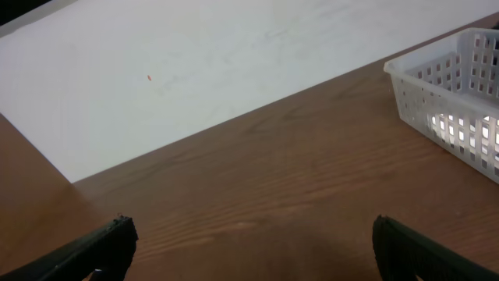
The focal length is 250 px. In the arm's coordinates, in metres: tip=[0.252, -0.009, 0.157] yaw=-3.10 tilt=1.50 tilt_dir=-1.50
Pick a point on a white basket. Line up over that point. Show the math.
White basket: at (444, 77)
Spot straight below the gripper: below the picture
Gap right in the picture ≈ 0.249 m
Gap up in the picture ≈ 0.290 m
Picture right, in the arm's axes = (cos(yaw), sin(yaw)) = (cos(-3.10), sin(-3.10)) = (-0.999, -0.042)
Picture up, in the arm's axes = (-sin(yaw), cos(yaw)) = (0.042, -0.999)
Move = gap right × picture right + gap up × picture up = 0.249 × (-0.999, -0.042) + 0.290 × (0.042, -0.999) = (-0.237, -0.300) m
Goal = tip + move = (0.252, -0.009) + (-0.237, -0.300) = (0.015, -0.309) m
Length of the move = √((-0.237)² + (-0.300)²) = 0.382 m
Lined up to begin with (within 0.02 m)? 0.382 ≥ 0.02, so no
